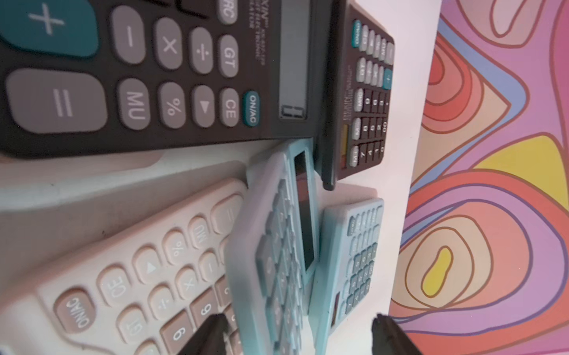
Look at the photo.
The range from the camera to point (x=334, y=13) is 0.17 m.
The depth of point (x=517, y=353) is 0.36 m.
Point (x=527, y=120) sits 0.35 m from the camera.
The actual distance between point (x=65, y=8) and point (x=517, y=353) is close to 0.57 m.
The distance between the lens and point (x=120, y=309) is 0.12 m.
